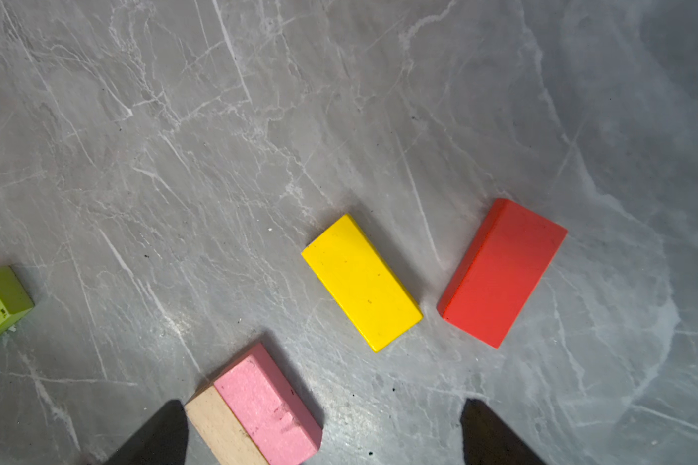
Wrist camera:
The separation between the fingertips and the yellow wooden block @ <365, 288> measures 75 millimeters.
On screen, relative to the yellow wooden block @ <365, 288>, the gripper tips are lower.
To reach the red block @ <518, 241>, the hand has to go right.
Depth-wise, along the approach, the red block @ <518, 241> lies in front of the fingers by 70 millimeters.
